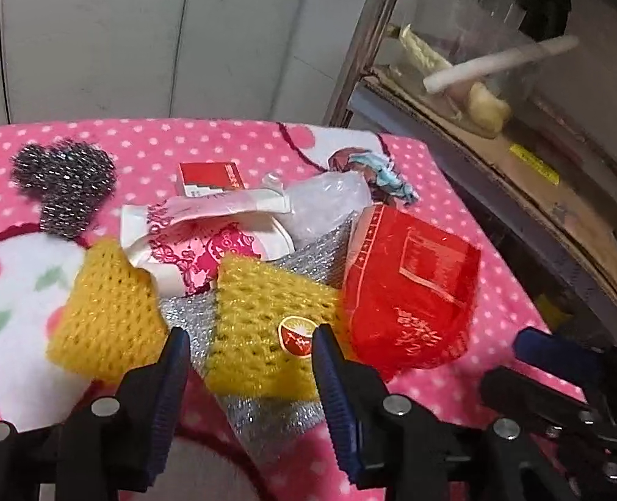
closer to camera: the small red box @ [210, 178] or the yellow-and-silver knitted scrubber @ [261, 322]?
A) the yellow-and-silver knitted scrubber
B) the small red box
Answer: A
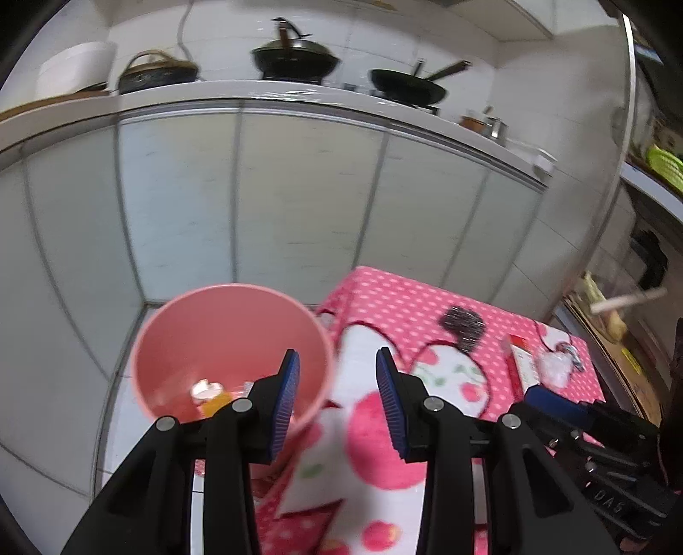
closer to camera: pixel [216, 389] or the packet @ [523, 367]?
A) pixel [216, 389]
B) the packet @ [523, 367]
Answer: B
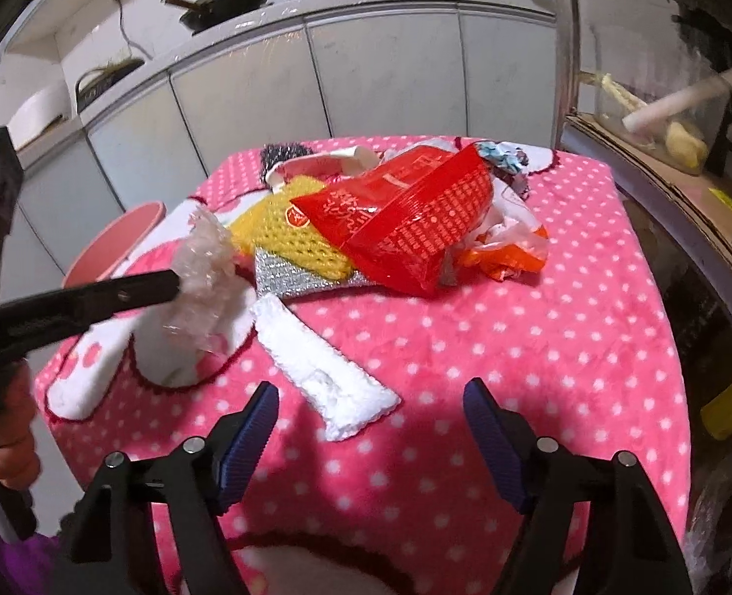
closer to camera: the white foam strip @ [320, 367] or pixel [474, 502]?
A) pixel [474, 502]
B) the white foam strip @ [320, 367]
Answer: A
